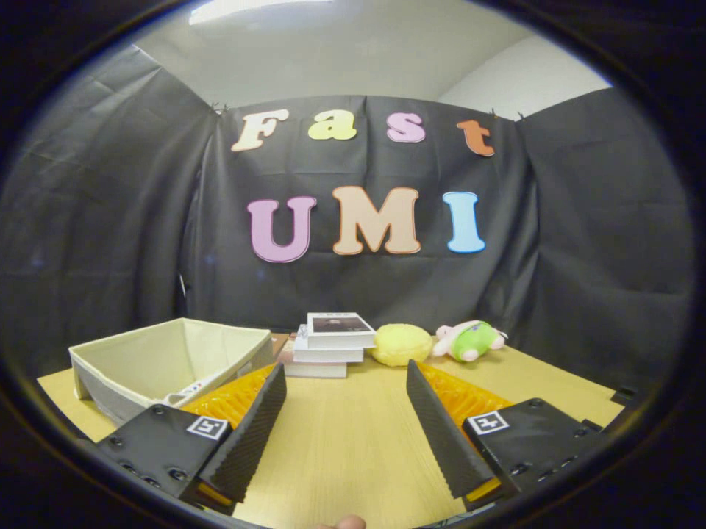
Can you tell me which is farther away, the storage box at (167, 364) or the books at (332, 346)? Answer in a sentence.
Of the storage box at (167, 364) and the books at (332, 346), the one farther from the camera is the books.
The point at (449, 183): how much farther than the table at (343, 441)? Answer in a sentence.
Subtracting the depth of the table at (343, 441) from that of the point at (449, 183) gives 65.5 cm.
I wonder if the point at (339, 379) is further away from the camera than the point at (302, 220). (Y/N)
N
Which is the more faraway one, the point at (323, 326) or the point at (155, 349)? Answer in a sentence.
Of the point at (323, 326) and the point at (155, 349), the one farther from the camera is the point at (323, 326).
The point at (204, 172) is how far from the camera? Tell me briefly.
The depth of the point at (204, 172) is 83.9 cm.
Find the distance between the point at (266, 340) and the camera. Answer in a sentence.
From the viewpoint of this photo, the point at (266, 340) is 32.3 cm away.
